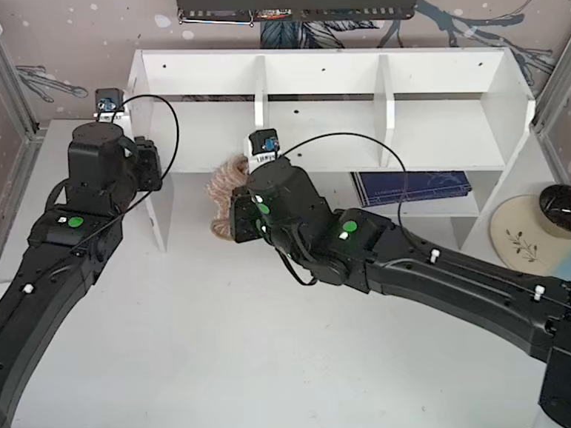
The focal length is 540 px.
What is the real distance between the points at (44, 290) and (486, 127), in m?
0.707
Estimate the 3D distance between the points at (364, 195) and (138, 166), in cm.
40.2
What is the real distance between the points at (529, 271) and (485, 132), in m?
0.296
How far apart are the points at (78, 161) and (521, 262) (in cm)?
81.2
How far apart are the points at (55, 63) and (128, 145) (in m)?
0.648
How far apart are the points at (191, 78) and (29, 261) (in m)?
0.423
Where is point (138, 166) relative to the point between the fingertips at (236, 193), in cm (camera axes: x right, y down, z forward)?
-12.7, -4.0, -9.0
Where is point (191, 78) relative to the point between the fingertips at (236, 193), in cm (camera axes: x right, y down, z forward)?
-7.5, -18.3, 5.8
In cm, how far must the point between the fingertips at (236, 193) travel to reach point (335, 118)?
21.9
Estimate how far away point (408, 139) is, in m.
0.861
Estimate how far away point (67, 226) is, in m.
0.575
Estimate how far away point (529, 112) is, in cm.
76.5
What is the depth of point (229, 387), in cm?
85.2
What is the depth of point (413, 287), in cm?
53.9
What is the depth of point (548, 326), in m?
0.458
